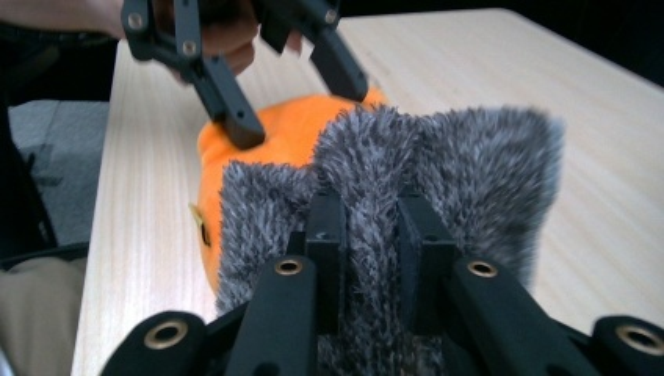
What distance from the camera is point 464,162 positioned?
0.280 feet

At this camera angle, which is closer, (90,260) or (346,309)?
(346,309)

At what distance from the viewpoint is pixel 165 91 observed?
0.335 meters

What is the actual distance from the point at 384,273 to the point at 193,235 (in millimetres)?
168

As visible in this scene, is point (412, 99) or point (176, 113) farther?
point (412, 99)

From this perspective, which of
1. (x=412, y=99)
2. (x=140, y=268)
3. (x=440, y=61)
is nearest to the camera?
(x=140, y=268)

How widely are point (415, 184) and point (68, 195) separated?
51.94 inches

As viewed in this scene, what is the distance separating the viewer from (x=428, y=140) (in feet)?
0.290

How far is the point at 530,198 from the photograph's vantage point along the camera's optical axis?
0.091 m

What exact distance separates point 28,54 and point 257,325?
34.9 centimetres

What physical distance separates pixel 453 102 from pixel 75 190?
4.001 ft

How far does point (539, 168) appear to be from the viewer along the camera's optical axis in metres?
0.090

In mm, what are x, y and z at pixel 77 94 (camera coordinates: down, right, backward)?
(-310, -847, -1124)

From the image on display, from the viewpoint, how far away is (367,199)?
90mm

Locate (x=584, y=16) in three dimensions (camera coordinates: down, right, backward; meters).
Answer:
(-0.638, 0.940, -1.257)

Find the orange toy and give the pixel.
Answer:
[285, 132]

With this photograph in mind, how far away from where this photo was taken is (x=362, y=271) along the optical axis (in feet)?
0.276

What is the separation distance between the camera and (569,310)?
197 millimetres
